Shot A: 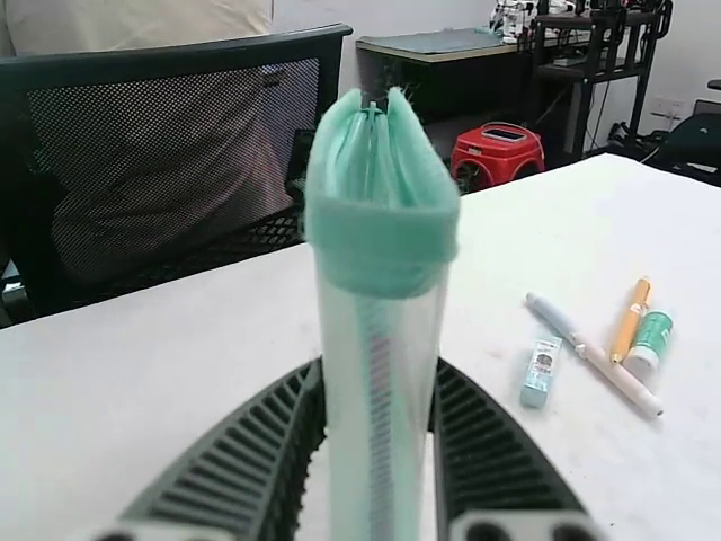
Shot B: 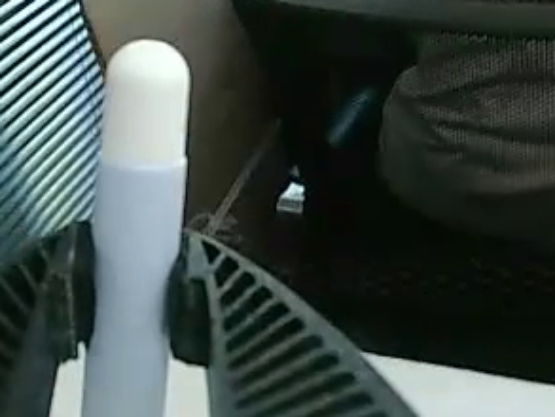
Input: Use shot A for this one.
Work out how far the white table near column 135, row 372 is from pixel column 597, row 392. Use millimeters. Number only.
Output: 345
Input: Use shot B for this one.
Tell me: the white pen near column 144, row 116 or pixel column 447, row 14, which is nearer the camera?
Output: white pen near column 144, row 116
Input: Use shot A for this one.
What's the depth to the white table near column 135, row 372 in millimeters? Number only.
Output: 407
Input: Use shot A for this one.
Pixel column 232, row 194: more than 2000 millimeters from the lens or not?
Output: No.
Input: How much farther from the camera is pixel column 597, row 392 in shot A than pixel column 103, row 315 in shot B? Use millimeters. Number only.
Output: 205
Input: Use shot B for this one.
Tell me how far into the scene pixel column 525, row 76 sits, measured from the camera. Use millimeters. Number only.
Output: 728
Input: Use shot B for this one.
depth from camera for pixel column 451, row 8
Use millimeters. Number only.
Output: 665
